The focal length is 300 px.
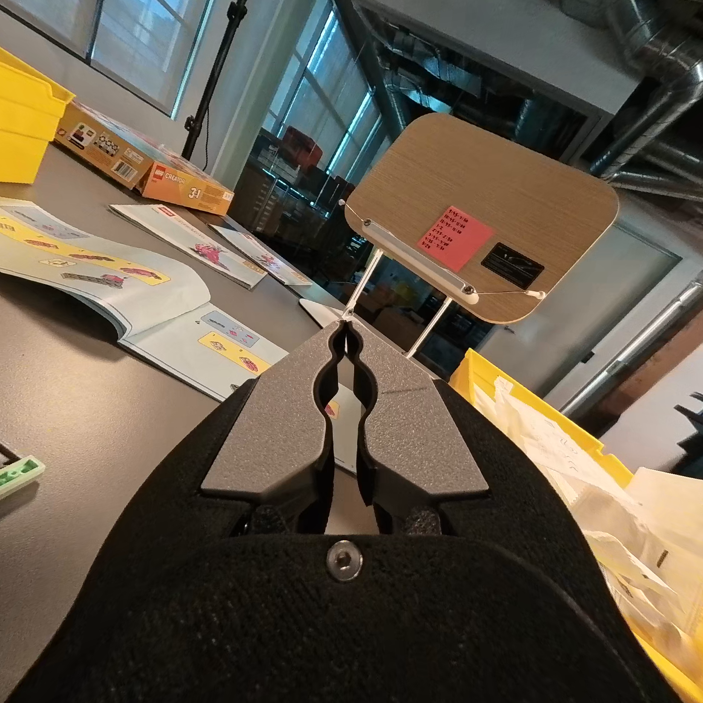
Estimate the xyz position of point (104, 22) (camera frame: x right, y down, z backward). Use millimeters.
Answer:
(-1831, -2434, -2212)

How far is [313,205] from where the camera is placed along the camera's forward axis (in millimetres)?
4387

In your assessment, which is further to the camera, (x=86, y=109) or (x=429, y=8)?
(x=429, y=8)

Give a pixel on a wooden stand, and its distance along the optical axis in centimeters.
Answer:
[475,192], 45.2 centimeters

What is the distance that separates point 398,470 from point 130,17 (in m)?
3.834

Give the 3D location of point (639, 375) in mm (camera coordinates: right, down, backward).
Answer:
(2141, 175, -2288)

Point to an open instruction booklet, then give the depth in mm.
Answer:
[150, 301], 233 mm

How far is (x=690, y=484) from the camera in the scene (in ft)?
0.801

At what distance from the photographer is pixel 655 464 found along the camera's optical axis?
332.7 centimetres

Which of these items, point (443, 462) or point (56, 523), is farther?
point (56, 523)

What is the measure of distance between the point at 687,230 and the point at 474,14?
2.845m

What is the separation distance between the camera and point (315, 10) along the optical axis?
330.5cm

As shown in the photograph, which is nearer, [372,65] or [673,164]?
[673,164]

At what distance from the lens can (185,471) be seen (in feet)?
0.224

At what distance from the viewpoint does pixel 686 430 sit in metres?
3.138

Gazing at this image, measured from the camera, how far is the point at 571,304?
3.563 meters

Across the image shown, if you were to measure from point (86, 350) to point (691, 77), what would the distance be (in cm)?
322.7

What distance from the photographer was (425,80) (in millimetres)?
3679

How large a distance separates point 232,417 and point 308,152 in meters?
4.612
